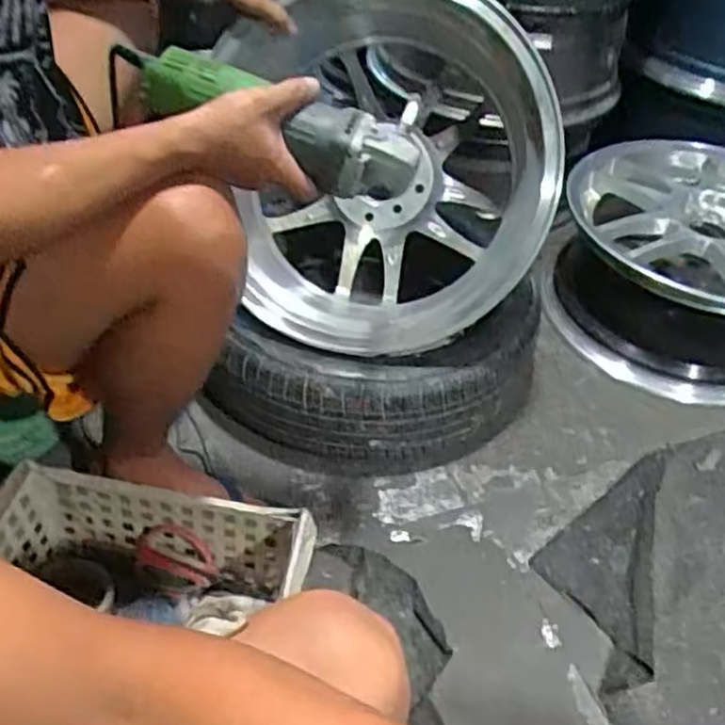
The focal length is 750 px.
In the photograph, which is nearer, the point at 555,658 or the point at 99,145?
the point at 99,145

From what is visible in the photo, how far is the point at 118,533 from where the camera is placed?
2.768ft

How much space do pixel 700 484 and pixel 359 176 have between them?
2.189 ft

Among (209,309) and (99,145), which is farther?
(209,309)

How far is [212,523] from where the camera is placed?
32.07 inches

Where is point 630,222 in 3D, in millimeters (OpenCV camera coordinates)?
(418, -218, 1172)

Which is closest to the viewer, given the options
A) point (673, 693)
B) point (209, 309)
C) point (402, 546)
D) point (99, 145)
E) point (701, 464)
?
point (99, 145)

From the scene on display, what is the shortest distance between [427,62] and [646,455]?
2.121 feet

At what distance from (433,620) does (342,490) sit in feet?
0.687

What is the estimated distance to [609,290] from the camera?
114.5 cm

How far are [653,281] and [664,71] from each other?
65.7cm

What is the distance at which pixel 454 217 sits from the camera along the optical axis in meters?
1.167

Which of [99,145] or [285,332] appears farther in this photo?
[285,332]

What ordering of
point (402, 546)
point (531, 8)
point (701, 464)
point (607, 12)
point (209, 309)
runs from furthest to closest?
point (607, 12) → point (531, 8) → point (701, 464) → point (402, 546) → point (209, 309)

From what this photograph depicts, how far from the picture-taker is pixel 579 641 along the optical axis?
0.843 meters

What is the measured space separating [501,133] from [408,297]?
0.370 m

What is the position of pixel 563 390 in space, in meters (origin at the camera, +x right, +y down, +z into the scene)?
(0.304, 0.042, 1.137)

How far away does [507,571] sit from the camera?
0.906 meters

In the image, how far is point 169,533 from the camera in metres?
0.834

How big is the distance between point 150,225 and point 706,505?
2.628 feet

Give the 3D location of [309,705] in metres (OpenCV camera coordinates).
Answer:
(-0.023, 0.146, 0.318)

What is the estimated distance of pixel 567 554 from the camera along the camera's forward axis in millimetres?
933

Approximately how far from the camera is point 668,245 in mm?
1145
